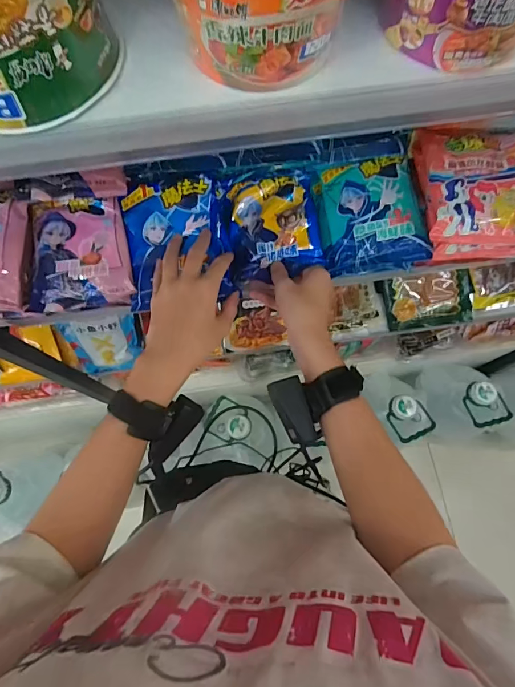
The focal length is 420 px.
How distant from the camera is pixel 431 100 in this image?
336 millimetres

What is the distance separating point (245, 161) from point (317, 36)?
10.71 inches

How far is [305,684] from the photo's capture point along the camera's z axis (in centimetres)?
20.9

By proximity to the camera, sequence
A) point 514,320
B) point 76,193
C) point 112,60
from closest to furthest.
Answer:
point 112,60, point 76,193, point 514,320

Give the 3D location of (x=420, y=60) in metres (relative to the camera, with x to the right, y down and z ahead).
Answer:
(0.126, -0.218, 0.327)

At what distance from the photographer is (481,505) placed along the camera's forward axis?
139.9 centimetres

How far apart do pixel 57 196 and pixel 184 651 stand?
0.505m

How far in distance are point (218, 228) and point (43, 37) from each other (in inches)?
11.71

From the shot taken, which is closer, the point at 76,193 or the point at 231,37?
the point at 231,37

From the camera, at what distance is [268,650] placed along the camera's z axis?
230mm

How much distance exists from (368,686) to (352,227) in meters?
0.473

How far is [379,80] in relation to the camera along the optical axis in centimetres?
32.4

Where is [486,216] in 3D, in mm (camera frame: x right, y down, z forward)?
(267, -148, 496)

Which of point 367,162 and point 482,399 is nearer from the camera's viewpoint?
point 367,162

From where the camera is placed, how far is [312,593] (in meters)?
0.279

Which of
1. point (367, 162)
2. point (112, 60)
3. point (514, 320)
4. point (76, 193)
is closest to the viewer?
point (112, 60)

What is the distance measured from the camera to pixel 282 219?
0.568m

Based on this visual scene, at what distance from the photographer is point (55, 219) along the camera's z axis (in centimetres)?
53.7

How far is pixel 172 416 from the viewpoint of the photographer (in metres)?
0.444

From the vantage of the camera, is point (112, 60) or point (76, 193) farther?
point (76, 193)

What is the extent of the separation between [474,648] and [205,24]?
1.443ft

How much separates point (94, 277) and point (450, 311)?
0.713 meters

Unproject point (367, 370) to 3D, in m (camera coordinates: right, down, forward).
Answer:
(0.292, 0.071, 1.139)
